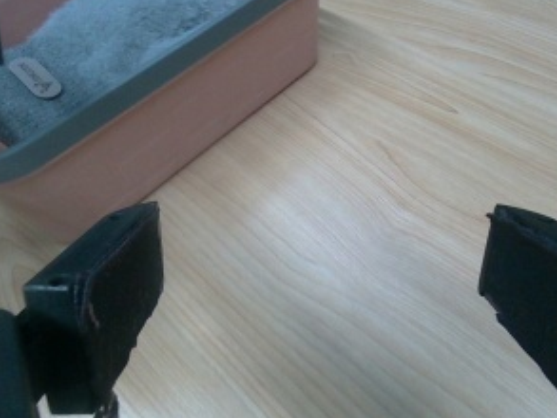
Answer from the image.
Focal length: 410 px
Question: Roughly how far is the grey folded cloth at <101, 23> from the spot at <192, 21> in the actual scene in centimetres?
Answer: 6.1 centimeters

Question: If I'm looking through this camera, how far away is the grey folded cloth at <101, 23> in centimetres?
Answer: 27.0 centimeters

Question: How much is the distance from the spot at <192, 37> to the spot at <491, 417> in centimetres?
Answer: 23.8 centimeters

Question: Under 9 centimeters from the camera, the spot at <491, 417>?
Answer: no

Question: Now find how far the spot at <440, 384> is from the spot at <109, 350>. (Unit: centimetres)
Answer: 17.3 centimeters

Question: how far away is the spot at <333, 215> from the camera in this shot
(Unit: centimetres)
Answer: 25.4 centimeters

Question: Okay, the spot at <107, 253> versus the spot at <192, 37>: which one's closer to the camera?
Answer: the spot at <107, 253>

